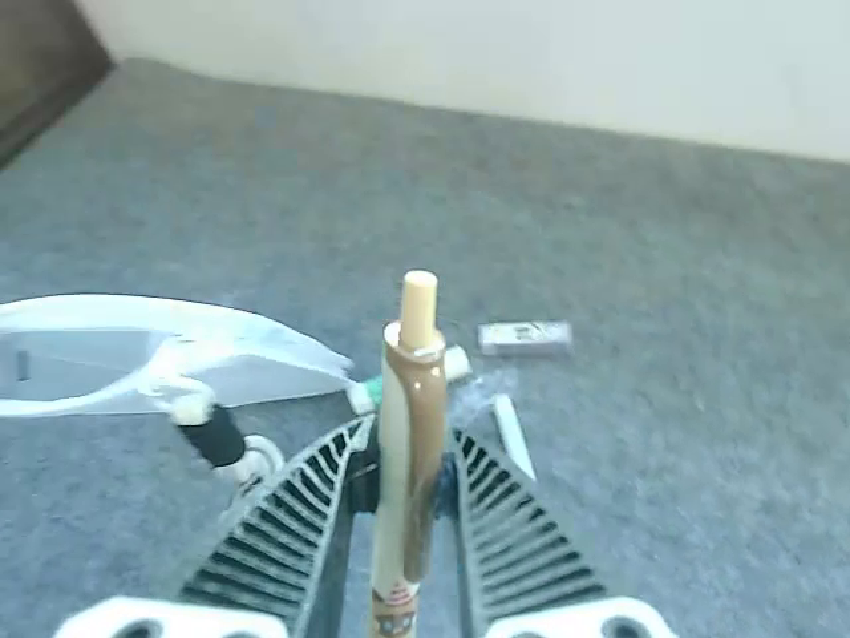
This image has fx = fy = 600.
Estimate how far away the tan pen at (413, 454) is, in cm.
11.8
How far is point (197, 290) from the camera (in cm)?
47.7
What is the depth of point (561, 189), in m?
0.470
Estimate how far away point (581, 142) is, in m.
0.495
